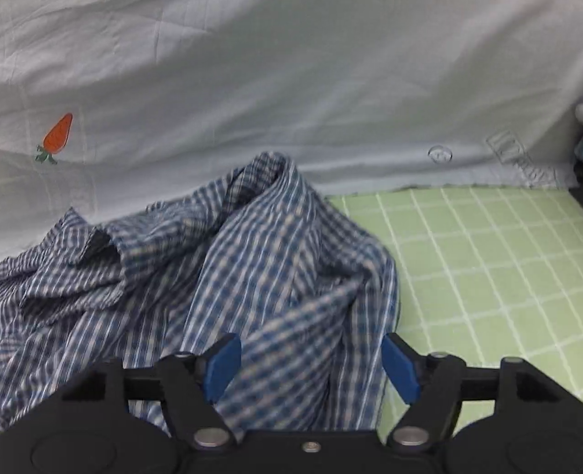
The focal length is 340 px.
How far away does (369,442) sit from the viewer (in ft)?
0.172

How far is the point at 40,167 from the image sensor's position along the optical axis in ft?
1.089

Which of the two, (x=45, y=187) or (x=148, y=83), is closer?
(x=148, y=83)

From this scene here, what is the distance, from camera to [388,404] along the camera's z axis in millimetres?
199

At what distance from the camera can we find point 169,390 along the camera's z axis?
7.4 centimetres

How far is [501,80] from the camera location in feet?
0.941

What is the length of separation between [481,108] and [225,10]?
28.6cm

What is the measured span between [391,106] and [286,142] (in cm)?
12.1

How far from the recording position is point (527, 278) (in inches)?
9.96

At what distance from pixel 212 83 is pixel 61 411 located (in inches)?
12.86

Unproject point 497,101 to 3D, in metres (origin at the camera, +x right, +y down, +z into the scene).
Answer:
(0.224, -0.155, 0.306)

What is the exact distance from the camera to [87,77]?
279 mm

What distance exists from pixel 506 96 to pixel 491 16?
9.5 centimetres

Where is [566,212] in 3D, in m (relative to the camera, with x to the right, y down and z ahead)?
(0.326, -0.035, 0.307)

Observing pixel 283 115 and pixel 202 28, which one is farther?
pixel 283 115

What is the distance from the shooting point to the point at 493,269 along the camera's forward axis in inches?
10.50

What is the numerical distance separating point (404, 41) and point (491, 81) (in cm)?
10.5

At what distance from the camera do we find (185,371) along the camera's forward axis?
8.5 cm

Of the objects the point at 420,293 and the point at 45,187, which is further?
the point at 45,187

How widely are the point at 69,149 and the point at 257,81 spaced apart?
23.3 centimetres

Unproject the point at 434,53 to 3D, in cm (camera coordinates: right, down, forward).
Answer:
(14.1, -18.9, 28.7)
